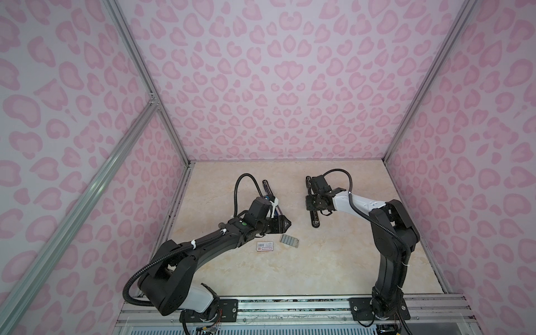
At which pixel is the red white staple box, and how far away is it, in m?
(261, 246), 0.888 m
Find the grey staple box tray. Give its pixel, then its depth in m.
(289, 240), 0.918 m
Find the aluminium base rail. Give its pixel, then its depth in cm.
(244, 315), 74.4 cm
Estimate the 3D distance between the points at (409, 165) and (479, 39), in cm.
54.7
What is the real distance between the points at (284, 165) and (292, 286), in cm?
64.1
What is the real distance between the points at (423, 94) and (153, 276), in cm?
118.7
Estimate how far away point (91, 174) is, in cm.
64.5
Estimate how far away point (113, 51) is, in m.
0.720
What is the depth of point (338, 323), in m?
0.726
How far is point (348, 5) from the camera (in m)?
0.734
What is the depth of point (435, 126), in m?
0.905
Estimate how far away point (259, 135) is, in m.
1.130
